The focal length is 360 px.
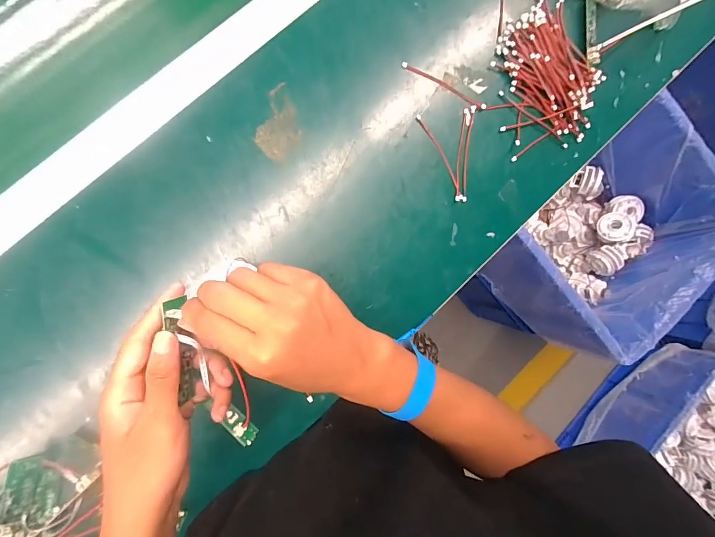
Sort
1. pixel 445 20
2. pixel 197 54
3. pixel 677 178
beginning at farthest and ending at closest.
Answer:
pixel 677 178 > pixel 445 20 > pixel 197 54

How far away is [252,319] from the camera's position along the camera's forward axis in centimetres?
21.5

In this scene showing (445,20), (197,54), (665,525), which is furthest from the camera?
(445,20)

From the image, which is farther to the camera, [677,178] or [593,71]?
[677,178]

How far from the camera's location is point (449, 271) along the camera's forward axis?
0.412 metres

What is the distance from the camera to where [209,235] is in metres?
0.372

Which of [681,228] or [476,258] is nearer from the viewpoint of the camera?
[476,258]

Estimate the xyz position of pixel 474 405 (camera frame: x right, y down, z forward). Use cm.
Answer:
(10.3, 12.0, 31.3)

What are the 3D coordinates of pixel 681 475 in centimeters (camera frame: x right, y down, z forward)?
(91.3, 58.4, 100.5)

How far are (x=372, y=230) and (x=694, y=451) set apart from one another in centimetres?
123.4

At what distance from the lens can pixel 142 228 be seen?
35.9 cm

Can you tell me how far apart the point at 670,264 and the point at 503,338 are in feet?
2.001

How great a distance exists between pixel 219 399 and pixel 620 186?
0.958 meters

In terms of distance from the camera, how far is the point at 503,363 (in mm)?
1292

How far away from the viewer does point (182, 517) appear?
0.353 m

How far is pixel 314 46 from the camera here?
1.255 ft

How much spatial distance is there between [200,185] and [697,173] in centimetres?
91.1

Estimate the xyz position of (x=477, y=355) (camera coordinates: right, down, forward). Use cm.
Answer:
(46.7, 33.8, 138.5)

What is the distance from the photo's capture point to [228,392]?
269 millimetres

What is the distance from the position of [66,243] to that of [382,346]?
31.9 cm

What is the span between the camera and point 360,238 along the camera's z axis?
0.395 meters

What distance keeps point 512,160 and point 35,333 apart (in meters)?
0.536
